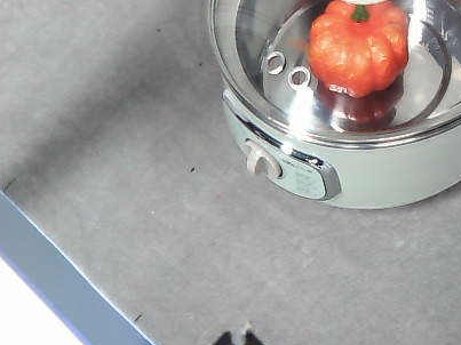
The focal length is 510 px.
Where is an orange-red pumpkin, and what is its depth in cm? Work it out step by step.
Location: (357, 45)
Endpoints: (308, 48), (407, 51)
Span in the image = sqrt((407 - 308)^2 + (51 - 48)^2) = 99 px
Physical span: about 7.7 cm
Distance = focal length * physical span / span in the image = 510 * 7.7 / 99 = 39.7 cm
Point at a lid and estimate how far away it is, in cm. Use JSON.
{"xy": [456, 30], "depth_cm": 44.9}
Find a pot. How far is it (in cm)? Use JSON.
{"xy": [400, 167], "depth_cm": 36.8}
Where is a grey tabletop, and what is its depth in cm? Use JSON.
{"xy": [93, 144], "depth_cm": 56.3}
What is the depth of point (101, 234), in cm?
52.8
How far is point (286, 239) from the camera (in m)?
0.482
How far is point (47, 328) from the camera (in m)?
0.525
